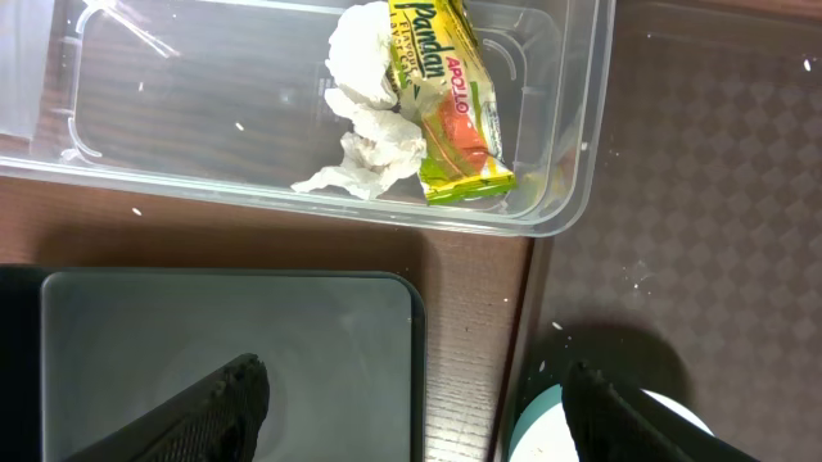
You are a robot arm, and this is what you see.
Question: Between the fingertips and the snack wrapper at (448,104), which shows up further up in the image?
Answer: the snack wrapper at (448,104)

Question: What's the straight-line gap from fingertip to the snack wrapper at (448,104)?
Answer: 18.7 centimetres

